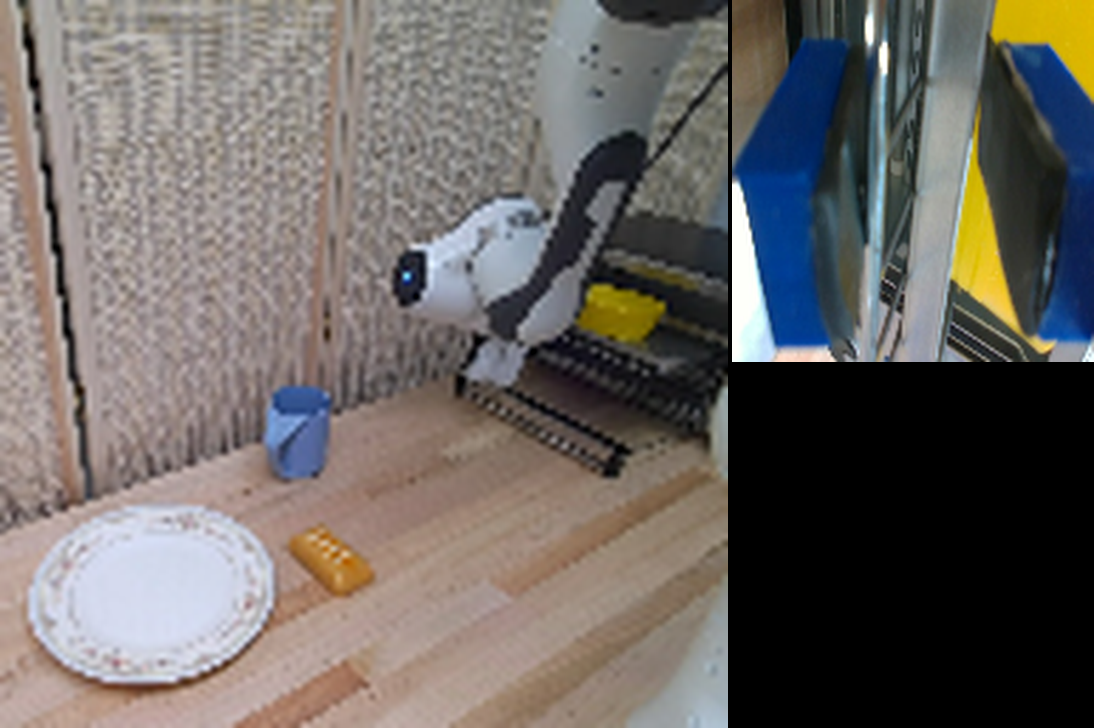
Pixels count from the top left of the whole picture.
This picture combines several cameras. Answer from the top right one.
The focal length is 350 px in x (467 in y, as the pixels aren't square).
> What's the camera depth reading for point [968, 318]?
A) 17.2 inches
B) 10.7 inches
B)
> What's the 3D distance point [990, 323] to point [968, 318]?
0.7 inches
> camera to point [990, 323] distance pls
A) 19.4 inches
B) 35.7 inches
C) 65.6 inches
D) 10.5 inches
D)
